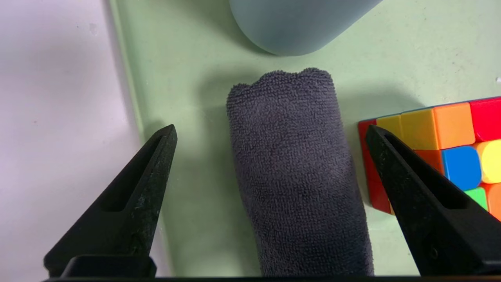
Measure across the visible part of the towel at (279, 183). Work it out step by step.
Real size ≈ 5.3 cm
Opposite edges: (240, 193), (353, 166)
Size in pixels = sqrt((353 - 240)^2 + (193 - 166)^2) = 116 px
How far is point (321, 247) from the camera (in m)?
0.10
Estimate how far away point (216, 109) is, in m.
0.15
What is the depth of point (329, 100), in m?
0.11
